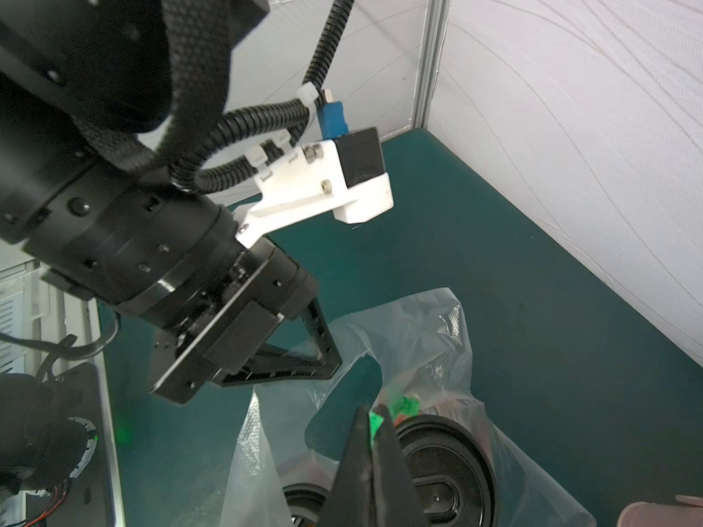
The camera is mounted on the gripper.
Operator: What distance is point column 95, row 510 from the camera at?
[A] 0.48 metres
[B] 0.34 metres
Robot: [B]
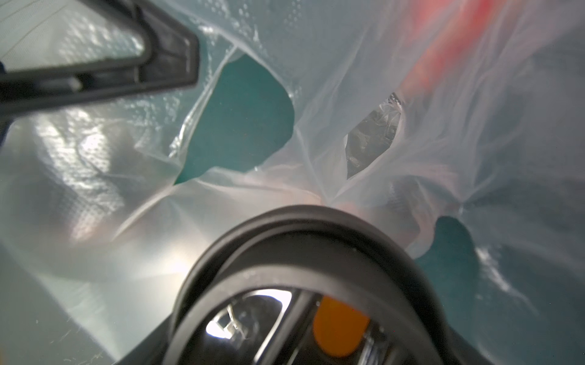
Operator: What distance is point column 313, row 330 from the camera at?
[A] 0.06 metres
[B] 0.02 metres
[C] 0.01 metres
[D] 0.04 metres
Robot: [A]
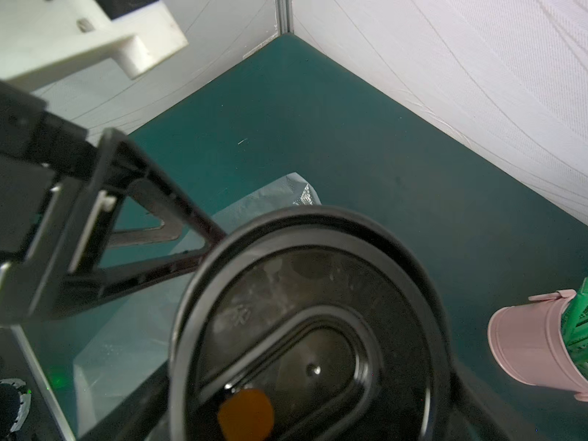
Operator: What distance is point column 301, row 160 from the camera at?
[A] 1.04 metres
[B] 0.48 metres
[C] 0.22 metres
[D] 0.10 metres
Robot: [B]
